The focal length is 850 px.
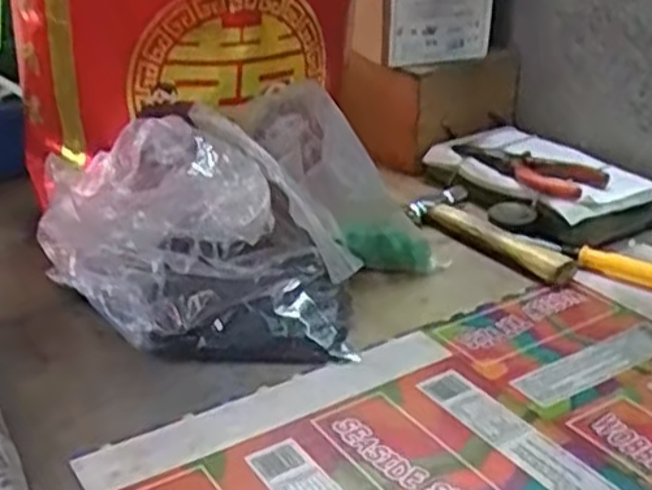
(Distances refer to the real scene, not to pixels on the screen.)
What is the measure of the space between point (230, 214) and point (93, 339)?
124 mm

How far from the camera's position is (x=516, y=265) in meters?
0.62

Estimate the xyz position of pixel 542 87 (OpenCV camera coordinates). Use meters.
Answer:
(0.217, -0.157, 0.849)

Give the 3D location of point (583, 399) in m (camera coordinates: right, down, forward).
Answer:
(0.150, 0.090, 0.493)

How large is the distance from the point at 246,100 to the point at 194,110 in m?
0.04

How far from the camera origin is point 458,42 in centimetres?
81.0

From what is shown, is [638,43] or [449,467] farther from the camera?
[638,43]

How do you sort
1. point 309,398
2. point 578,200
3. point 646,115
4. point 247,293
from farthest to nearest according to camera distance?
point 646,115, point 578,200, point 247,293, point 309,398

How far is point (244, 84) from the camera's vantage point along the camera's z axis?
1.974ft

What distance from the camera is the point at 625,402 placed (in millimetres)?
491

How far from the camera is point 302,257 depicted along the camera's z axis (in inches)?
22.64

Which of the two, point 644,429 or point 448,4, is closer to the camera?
point 644,429

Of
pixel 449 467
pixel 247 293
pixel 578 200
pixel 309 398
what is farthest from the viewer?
pixel 578 200

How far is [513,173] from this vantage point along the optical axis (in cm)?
72.0

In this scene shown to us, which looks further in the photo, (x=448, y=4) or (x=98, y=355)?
(x=448, y=4)

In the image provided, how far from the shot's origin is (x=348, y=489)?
42.4 centimetres

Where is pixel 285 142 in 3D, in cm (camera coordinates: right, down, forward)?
(-3.0, -7.7, 64.1)

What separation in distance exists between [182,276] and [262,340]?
0.07 m

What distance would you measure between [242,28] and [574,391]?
32.1 centimetres

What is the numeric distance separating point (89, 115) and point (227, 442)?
0.24m

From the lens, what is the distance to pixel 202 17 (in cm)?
56.7

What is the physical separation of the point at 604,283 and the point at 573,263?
30mm

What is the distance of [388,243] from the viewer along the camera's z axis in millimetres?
601
